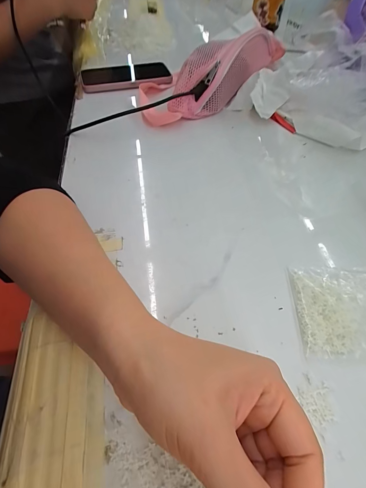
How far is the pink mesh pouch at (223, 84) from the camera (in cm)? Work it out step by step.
Edge pixels: (145, 121), (274, 36)
Real size ≈ 25.8 cm
Apparent size = √((274 − 145)² + (121 − 36)²) = 154 px
Focal length ≈ 270 px
Distance = focal length × real size / apparent size = 270 × 25.8 / 154 = 45.2 cm
